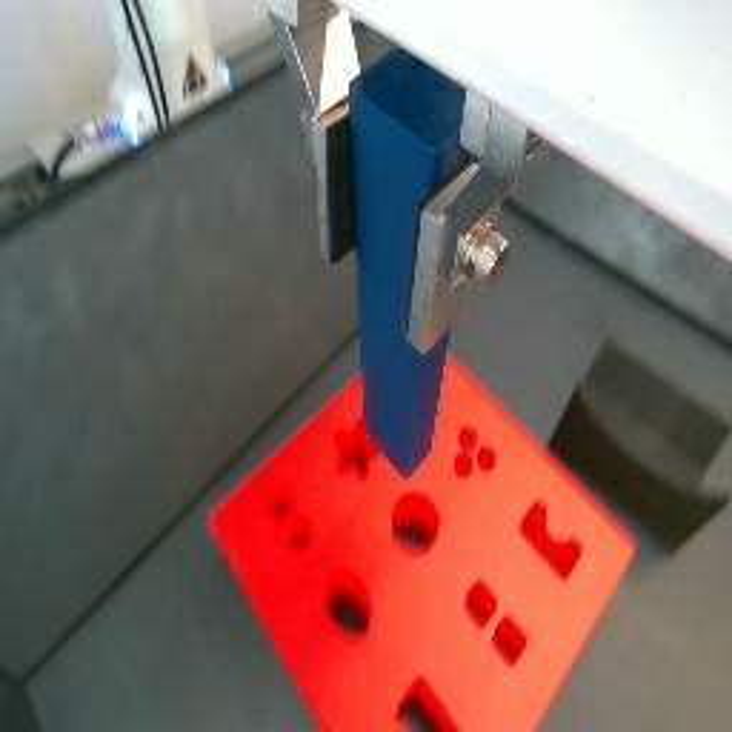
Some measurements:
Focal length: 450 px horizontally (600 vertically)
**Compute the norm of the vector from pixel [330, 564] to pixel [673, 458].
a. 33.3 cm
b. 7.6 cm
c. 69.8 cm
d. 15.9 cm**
a.

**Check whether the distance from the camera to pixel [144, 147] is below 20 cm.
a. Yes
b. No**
b.

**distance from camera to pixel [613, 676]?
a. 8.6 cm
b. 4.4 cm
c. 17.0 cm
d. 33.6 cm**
d.

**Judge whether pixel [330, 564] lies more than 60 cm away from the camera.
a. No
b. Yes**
a.

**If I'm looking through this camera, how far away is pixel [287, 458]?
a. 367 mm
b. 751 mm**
a.

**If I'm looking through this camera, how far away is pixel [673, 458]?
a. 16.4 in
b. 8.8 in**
a.

